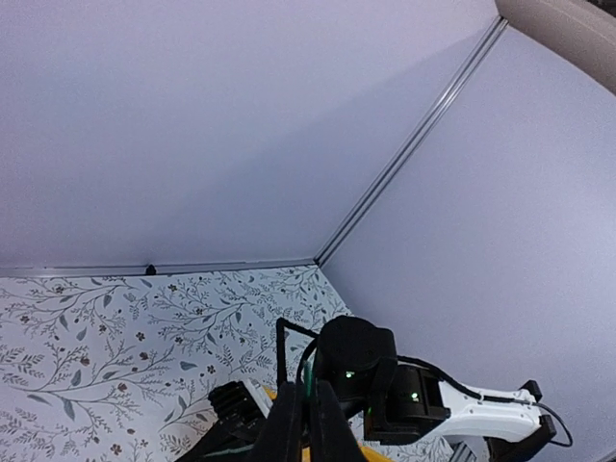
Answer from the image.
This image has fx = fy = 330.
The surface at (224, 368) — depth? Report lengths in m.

Approximately 0.569 m.

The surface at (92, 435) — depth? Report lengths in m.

Approximately 0.336 m.

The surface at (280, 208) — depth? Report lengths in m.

Approximately 0.784 m.

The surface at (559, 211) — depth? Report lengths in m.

Approximately 0.620 m.

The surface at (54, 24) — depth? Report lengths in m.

Approximately 0.261 m.

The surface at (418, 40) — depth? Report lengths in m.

Approximately 0.611 m.

